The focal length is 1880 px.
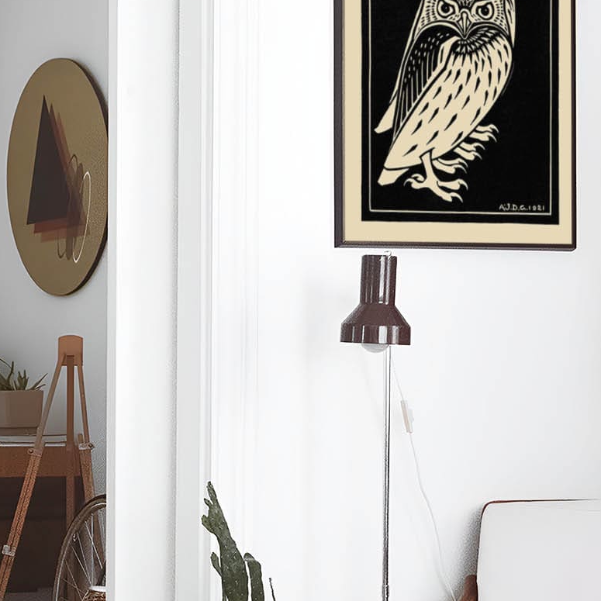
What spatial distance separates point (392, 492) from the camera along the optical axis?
3.73 m

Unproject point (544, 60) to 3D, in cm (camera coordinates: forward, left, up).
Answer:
(394, -50, 49)

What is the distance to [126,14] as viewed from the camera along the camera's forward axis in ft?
11.9

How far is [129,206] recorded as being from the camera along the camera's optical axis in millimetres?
3617

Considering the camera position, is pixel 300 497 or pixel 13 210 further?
pixel 13 210

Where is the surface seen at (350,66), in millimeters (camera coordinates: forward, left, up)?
(3713, -96, 458)

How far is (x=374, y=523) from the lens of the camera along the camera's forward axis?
369cm

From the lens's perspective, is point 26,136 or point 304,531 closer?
point 304,531

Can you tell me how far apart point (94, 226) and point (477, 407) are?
101 inches

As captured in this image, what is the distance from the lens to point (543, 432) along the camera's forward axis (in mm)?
3921

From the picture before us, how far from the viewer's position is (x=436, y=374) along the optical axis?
3.80 metres

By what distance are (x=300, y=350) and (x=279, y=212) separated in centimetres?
27

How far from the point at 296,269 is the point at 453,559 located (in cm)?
68

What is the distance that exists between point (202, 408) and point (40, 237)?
10.1ft

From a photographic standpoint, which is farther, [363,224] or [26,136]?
[26,136]

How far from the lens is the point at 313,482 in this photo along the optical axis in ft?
12.0

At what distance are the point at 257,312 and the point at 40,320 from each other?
3.06 m

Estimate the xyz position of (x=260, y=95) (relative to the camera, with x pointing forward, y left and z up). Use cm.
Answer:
(361, 8, 39)

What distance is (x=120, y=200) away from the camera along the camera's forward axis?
3.61 m

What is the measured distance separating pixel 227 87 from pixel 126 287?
43 centimetres

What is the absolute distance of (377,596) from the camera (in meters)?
3.69
